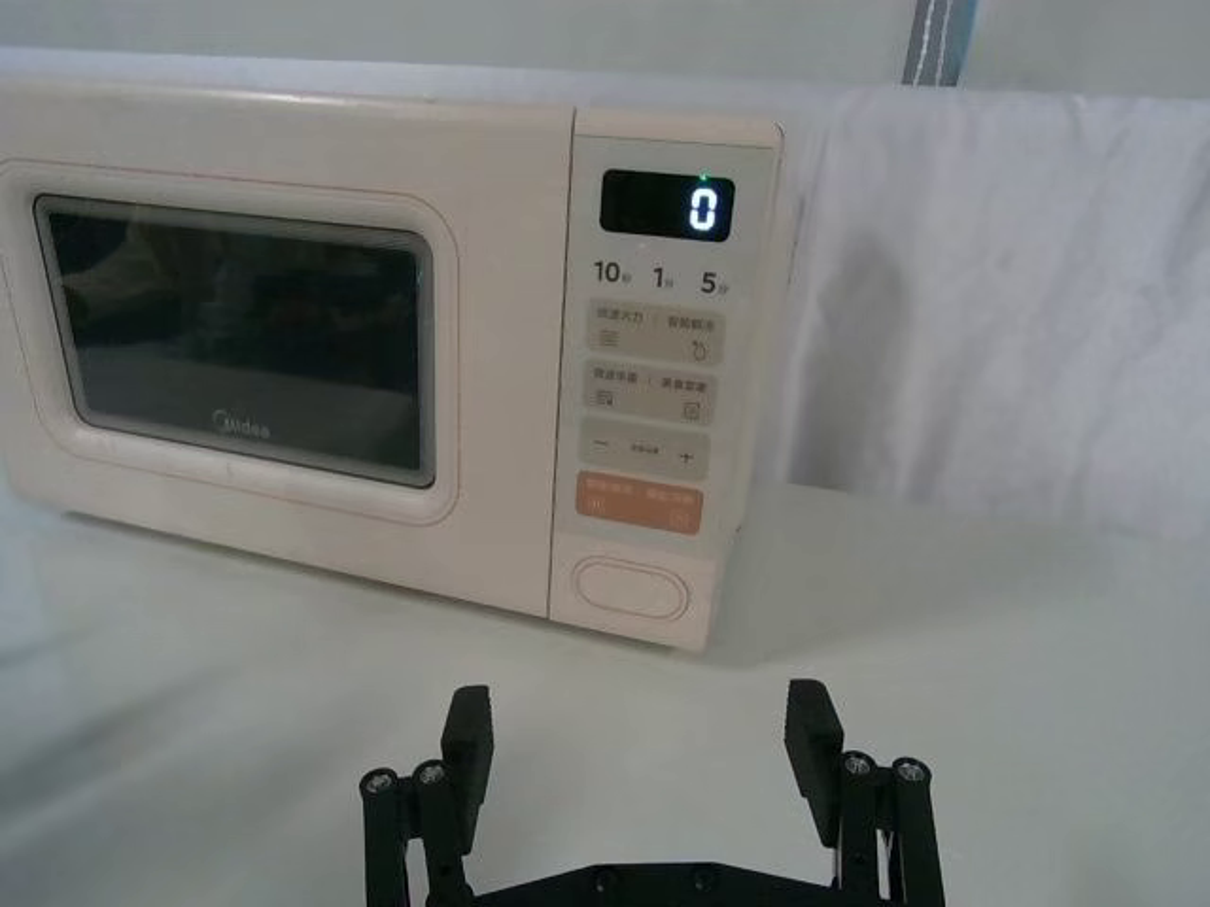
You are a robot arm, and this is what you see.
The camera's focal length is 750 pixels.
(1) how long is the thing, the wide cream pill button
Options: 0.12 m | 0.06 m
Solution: 0.06 m
